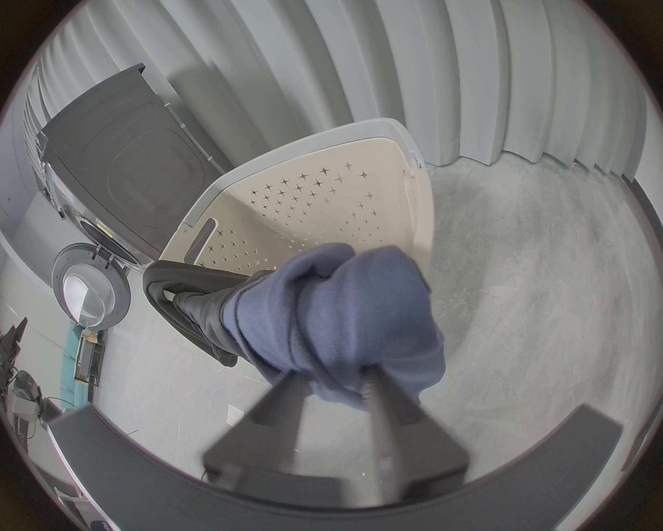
[INFO] more remote of pixel (374, 205) and pixel (330, 227): Pixel (330, 227)
[INFO] more remote of pixel (453, 351) and pixel (334, 148): Pixel (453, 351)
[INFO] point-to-point distance pixel (453, 351)–pixel (374, 205): 34 cm
[INFO] pixel (289, 193) range from camera: 32 cm
[INFO] lens-to-pixel (382, 234) distance: 36 cm
